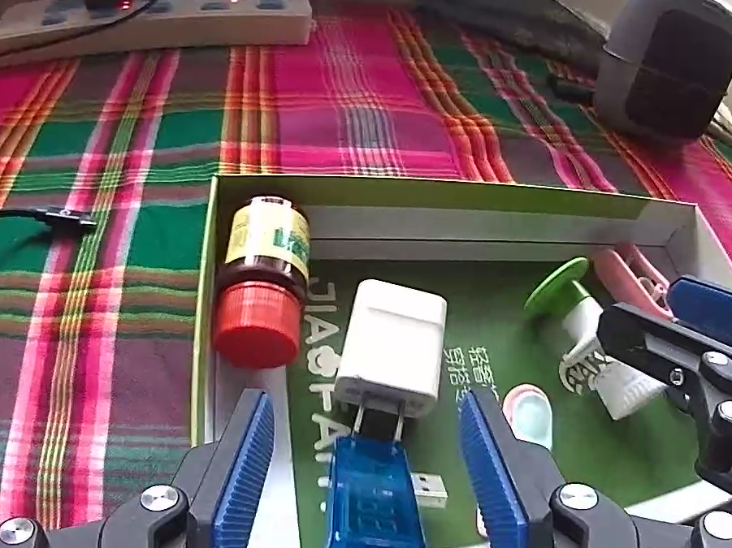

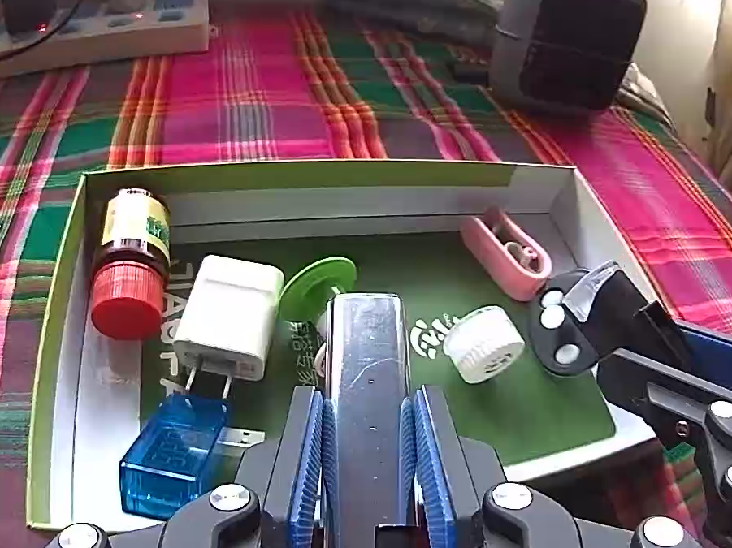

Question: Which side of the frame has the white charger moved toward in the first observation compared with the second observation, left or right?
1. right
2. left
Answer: 1.

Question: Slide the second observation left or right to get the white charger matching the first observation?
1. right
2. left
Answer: 1.

